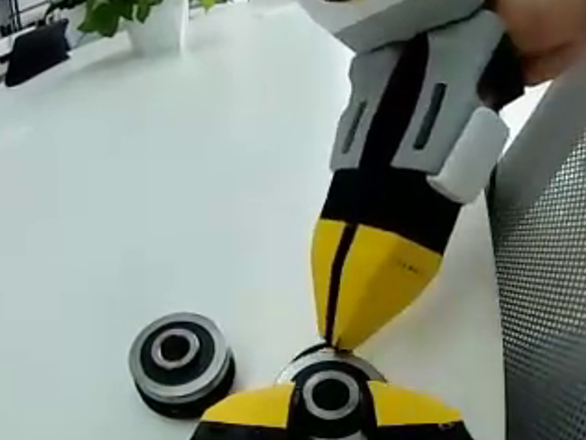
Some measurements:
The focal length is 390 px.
How far off is the surface at 207,213 from the surface at 485,198 in cm? Leave out the unit.
=> 18.7
How far away from the viewer does the surface at 459,43 sit in cm? Leave out the unit.
=> 12.1
Tell me the distance from the viewpoint to the wheel at 331,398. Measure in cm. Leave out the unit.
=> 12.7
Give the depth of the surface at 485,198 relative to the camera. Measure in cm. Leave out the unit.
=> 24.4
